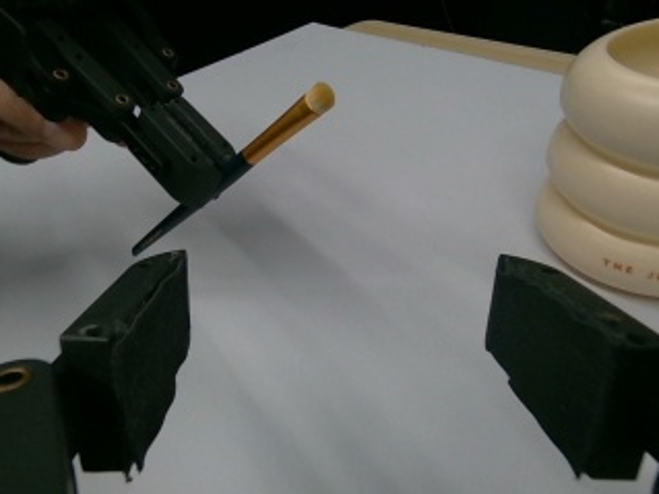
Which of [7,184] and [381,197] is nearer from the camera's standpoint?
[381,197]

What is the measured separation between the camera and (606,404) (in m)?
0.070

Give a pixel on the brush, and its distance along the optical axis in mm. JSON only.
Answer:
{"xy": [279, 127], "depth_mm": 154}

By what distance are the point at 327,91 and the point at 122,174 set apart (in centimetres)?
30.2

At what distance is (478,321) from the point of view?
224 mm

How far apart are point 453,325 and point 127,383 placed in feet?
0.603

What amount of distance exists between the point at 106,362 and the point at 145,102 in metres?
0.165

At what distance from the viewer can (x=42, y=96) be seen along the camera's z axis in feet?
0.529

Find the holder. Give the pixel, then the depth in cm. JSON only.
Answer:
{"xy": [653, 153], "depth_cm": 17.9}

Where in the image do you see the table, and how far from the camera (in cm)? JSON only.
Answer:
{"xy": [354, 309], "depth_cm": 23.9}

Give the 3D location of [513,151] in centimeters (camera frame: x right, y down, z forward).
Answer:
(12.9, -6.7, 32.8)

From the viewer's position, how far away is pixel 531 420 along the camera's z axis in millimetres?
186

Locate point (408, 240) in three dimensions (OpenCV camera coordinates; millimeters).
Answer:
(46, -4, 274)

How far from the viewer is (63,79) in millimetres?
159

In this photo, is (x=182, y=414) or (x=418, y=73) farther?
(x=418, y=73)

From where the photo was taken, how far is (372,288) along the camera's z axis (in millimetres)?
248

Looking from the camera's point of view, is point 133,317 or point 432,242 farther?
point 432,242

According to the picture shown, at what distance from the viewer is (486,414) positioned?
0.190 m

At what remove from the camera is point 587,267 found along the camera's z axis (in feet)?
0.741

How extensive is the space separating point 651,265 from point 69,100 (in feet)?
0.823
